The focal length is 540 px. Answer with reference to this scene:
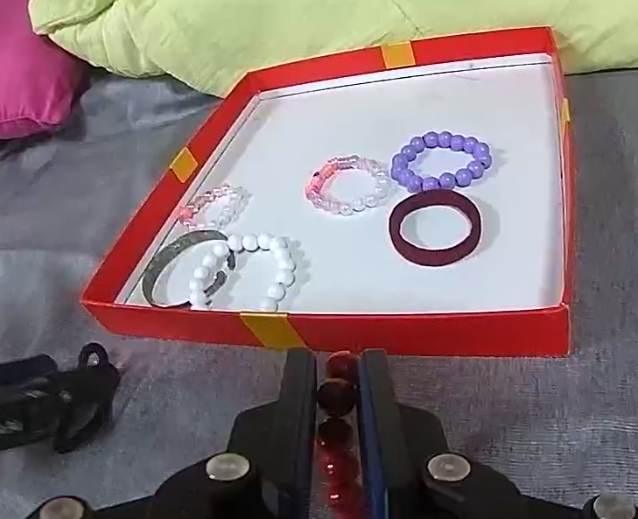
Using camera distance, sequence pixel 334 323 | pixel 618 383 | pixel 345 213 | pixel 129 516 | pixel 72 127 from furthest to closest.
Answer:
pixel 72 127, pixel 345 213, pixel 334 323, pixel 618 383, pixel 129 516

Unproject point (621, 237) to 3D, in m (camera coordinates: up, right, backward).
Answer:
(0.009, 0.145, -0.230)

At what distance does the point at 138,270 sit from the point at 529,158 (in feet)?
0.820

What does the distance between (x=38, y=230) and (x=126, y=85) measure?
225 mm

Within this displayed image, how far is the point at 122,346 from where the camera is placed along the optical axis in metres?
0.295

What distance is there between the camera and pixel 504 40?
0.360 meters

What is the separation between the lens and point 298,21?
425 mm

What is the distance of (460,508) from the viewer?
7.1 centimetres

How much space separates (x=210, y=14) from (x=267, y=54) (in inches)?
2.55

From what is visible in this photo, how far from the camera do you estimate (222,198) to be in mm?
368

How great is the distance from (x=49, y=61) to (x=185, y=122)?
23.7 cm

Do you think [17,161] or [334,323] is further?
[17,161]

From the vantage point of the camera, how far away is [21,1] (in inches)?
23.71

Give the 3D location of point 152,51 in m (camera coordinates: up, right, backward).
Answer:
(0.197, -0.160, -0.470)

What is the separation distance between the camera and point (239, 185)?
0.373m

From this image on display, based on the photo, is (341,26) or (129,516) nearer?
(129,516)

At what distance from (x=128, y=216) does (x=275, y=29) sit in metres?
0.202

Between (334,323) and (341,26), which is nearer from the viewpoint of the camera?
(334,323)

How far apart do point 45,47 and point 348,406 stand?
0.628m

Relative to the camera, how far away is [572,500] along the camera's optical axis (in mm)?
156

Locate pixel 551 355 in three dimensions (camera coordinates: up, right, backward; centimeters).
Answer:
(-4.0, 9.3, -20.0)

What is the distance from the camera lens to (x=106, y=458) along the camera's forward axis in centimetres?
23.6

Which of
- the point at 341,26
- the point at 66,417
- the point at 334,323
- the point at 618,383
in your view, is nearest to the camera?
the point at 618,383
